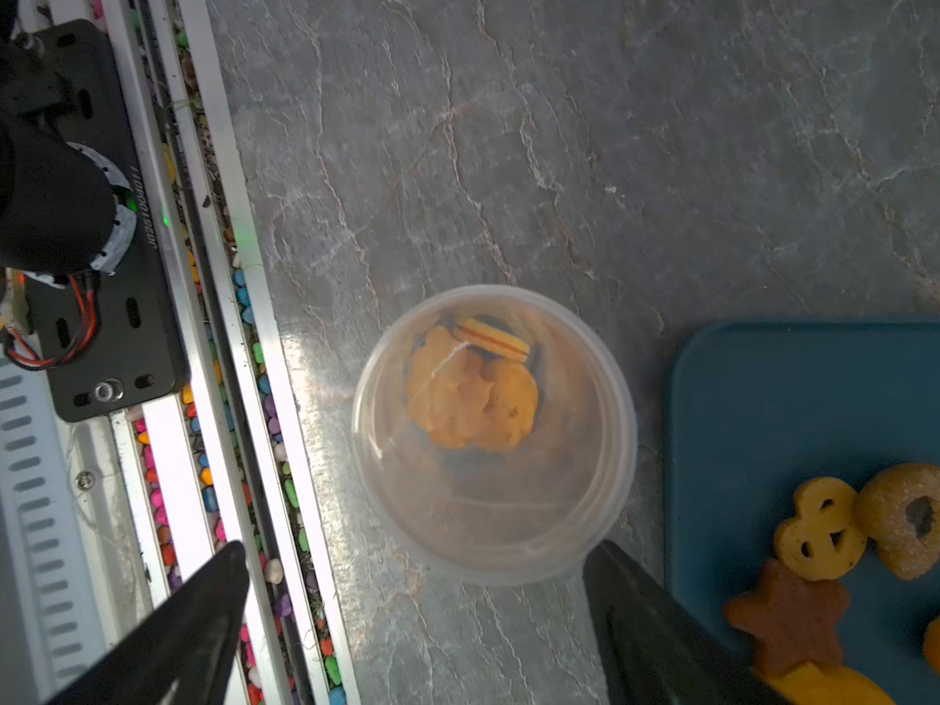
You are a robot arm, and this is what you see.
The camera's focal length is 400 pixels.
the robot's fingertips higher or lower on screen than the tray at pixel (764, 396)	Lower
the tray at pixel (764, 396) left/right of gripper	Right
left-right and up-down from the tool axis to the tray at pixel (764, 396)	Right by 17.9 cm, down by 2.7 cm
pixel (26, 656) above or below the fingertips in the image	Below
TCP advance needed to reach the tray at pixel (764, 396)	11.0 cm
